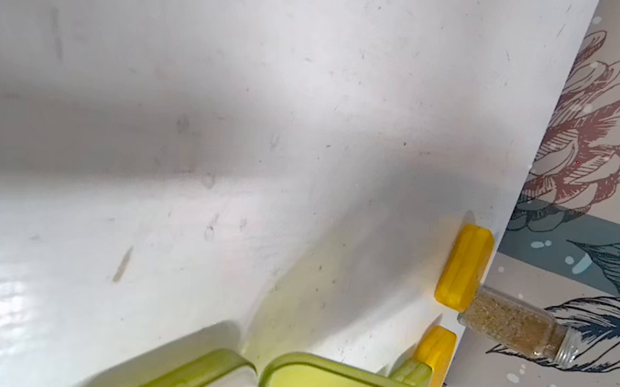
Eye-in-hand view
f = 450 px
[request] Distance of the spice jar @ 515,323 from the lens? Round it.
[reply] 58 centimetres
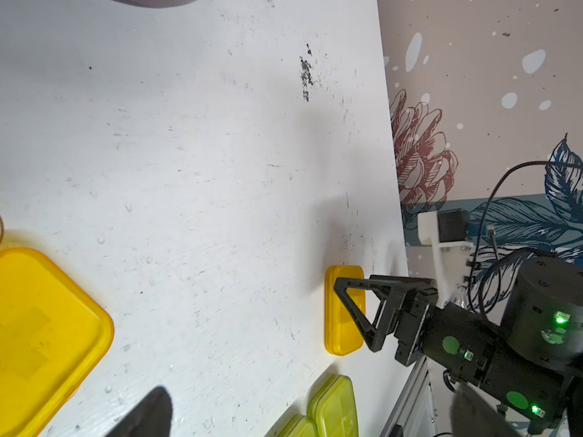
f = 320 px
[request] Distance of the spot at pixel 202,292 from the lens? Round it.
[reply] 25 centimetres
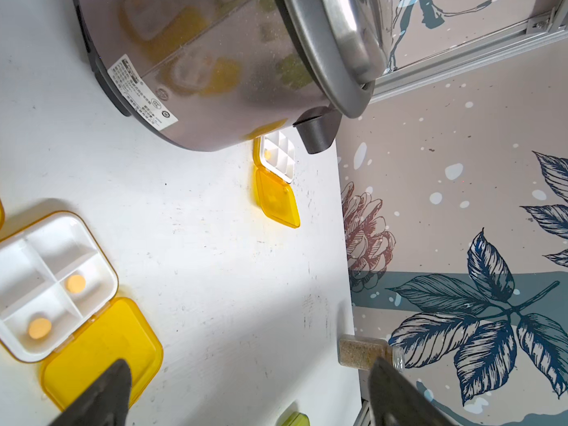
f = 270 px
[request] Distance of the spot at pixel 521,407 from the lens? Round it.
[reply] 57 centimetres
